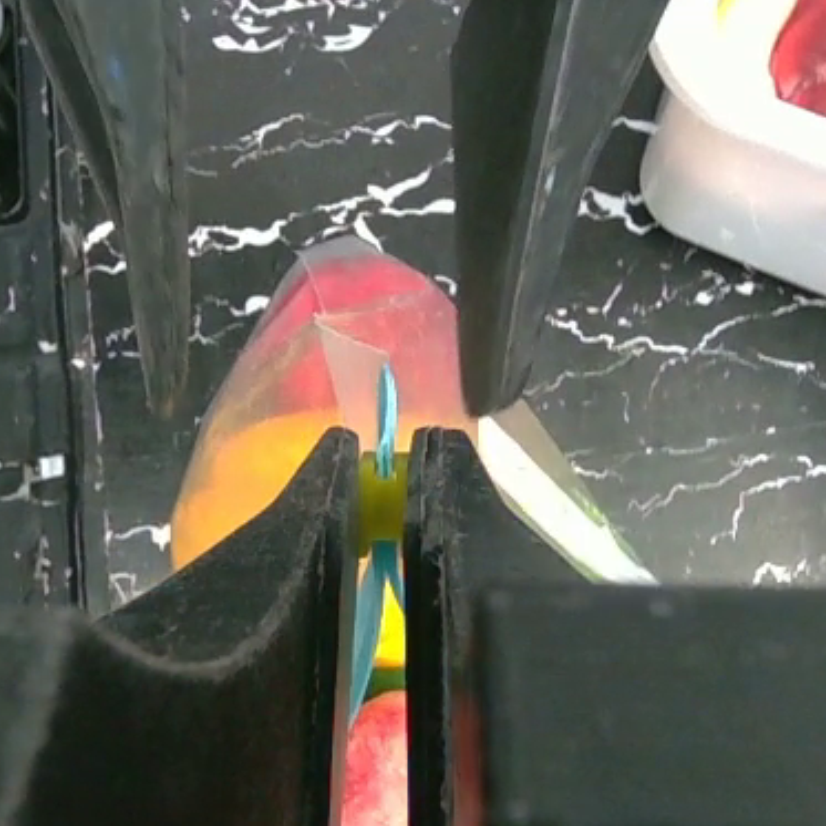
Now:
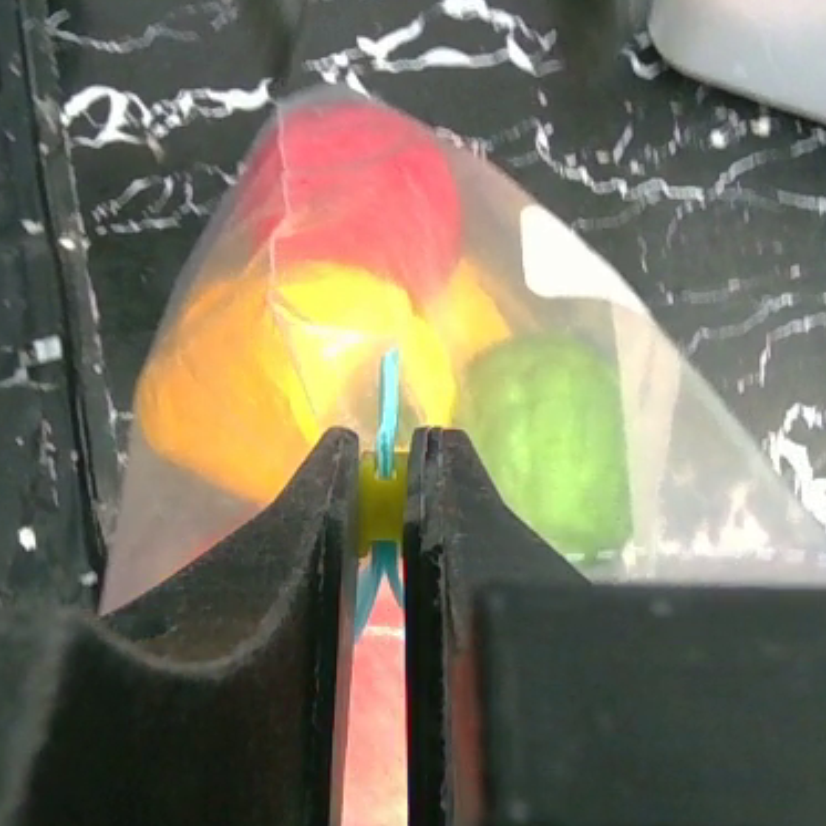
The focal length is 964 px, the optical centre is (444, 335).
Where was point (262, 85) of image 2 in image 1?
[274, 225]
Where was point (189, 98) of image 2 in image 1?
[205, 232]
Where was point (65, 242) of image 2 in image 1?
[76, 362]
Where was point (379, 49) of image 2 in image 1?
[387, 196]
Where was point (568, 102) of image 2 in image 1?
[562, 256]
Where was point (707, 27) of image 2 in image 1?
[695, 199]
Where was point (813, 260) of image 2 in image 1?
[790, 421]
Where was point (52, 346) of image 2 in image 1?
[55, 464]
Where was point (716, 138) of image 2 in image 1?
[701, 297]
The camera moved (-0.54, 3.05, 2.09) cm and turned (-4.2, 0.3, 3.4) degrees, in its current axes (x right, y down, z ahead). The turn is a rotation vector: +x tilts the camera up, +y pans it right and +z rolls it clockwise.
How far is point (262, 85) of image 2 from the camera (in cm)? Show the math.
Match in image 1: (274, 225)
Lens distortion: small
Without the rotation = (274, 225) rotated by (4.2, -0.3, -3.4) degrees = (259, 163)
Shift in y = 163 - 85 = 78 px
Pixels from centre = 163 - 335 = -172 px
Depth = (focal length · move down - pixels from centre · move ahead) / shift = (964 · 3.05 - (-172) · 2.09) / 78 = (2940.2 - (-359.48)) / 78 = 3299.68 / 78 = 42.3 cm
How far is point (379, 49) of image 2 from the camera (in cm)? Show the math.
Match in image 1: (387, 196)
Lens distortion: small
Without the rotation = (387, 196) rotated by (4.2, -0.3, -3.4) degrees = (371, 127)
Shift in y = 127 - 49 = 78 px
Pixels from centre = 127 - 335 = -208 px
Depth = (focal length · move down - pixels from centre · move ahead) / shift = (964 · 3.05 - (-208) · 2.09) / 78 = (2940.2 - (-434.72)) / 78 = 3374.92 / 78 = 43.3 cm
